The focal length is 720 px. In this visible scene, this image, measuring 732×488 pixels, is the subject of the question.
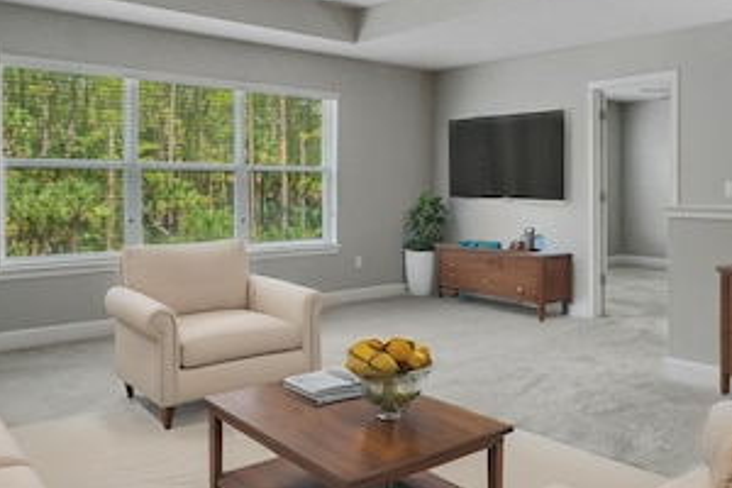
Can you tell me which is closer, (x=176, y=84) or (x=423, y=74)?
(x=176, y=84)

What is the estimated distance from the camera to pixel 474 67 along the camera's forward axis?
289 inches

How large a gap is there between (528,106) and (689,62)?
1864mm

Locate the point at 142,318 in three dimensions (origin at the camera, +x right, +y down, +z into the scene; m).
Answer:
(-1.06, 0.36, 3.88)

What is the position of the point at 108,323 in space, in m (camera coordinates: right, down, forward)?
(-1.96, 0.61, 6.22)

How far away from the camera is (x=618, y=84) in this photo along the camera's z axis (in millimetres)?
5815

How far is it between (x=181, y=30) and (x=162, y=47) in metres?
0.21

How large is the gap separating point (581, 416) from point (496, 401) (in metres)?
0.52

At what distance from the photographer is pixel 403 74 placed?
7.66 meters

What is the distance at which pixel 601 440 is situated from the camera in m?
3.36

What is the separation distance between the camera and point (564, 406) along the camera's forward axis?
3.88m

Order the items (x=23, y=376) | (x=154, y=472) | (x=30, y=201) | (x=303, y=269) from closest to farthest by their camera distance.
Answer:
(x=154, y=472)
(x=23, y=376)
(x=30, y=201)
(x=303, y=269)

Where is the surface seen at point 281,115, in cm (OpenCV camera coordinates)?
(-74, -122, 706)

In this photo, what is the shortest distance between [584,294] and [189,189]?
11.7 ft

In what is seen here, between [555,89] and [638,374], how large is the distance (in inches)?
120

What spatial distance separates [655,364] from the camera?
4641 millimetres

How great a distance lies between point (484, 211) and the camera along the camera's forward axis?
24.3 ft

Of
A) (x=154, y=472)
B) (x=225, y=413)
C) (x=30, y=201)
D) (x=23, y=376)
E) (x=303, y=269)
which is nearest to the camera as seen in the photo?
(x=225, y=413)

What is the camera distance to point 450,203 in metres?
7.80

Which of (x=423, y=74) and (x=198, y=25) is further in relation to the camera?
(x=423, y=74)

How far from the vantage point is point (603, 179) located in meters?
6.25

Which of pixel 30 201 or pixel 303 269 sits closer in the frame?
pixel 30 201

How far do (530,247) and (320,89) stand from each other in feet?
8.30
